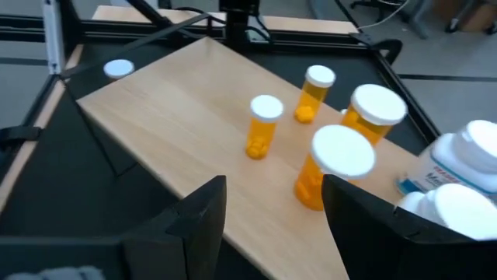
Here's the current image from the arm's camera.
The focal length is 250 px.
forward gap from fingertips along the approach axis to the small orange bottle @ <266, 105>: 10.4 cm
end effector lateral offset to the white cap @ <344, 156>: right by 5.4 cm
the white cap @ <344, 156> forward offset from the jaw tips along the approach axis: 6.2 cm
